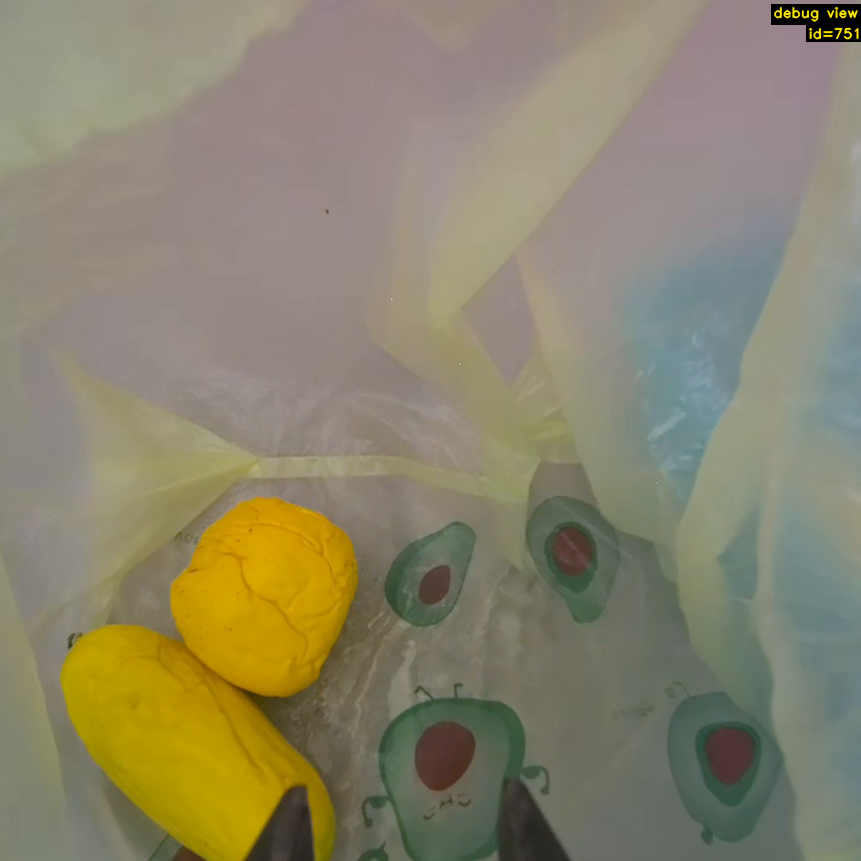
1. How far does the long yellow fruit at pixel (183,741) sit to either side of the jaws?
7.2cm to the left
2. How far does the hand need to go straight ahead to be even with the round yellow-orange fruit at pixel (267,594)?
around 10.8cm
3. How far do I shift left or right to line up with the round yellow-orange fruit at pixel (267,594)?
4.6cm to the left
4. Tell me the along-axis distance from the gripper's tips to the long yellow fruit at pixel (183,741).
around 7.6cm
